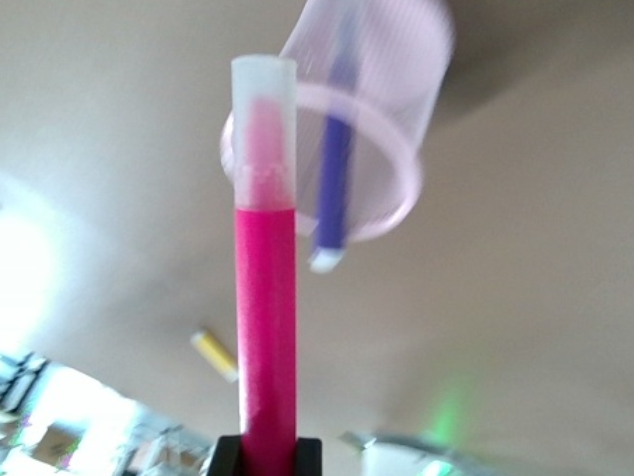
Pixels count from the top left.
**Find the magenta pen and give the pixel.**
269,298

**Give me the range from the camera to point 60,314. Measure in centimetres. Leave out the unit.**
86.8

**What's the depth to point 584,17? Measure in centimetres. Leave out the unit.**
24.5

